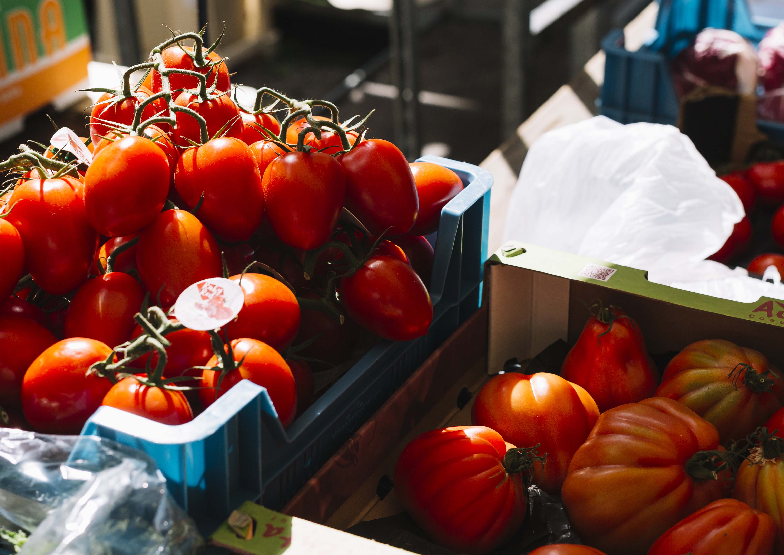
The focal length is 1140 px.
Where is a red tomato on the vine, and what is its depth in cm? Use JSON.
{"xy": [54, 232], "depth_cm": 71.2}
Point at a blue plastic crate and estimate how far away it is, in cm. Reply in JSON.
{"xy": [298, 451], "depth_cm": 71.3}
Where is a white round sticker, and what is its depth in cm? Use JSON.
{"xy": [209, 304], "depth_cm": 65.9}
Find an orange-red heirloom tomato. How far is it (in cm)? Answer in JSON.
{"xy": [539, 419], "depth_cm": 77.9}
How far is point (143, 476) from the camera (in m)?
0.625
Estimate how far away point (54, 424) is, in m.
0.676
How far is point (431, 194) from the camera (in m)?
0.847
